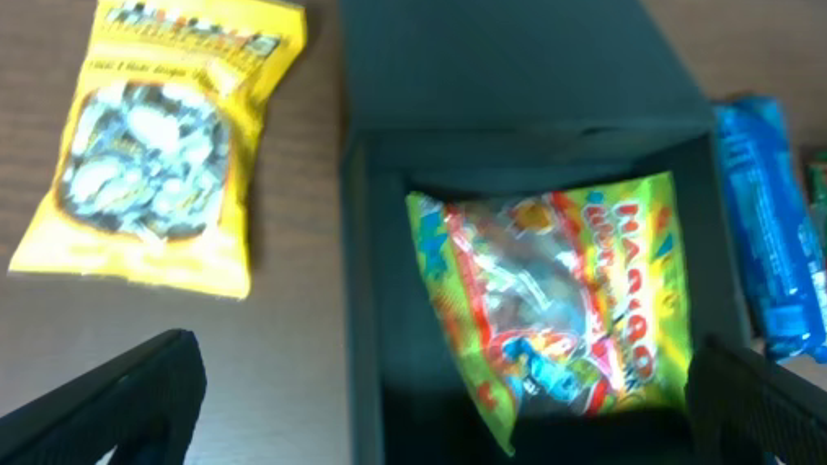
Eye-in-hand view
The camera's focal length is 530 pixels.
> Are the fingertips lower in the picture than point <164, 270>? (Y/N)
Y
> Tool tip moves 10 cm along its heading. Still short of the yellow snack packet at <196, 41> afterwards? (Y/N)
Y
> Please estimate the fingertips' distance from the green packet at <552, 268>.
approximately 21.9 cm
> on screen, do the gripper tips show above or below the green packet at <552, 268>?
below
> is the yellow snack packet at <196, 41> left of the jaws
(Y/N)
Y
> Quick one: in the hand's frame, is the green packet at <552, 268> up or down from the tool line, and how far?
11.1 cm down
